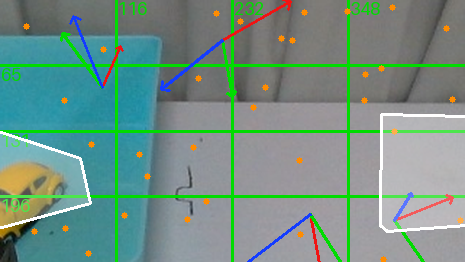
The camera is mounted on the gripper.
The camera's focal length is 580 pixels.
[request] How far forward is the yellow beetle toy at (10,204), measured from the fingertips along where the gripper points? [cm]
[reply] ~26.4 centimetres.
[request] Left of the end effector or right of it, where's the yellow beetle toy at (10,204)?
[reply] Left.
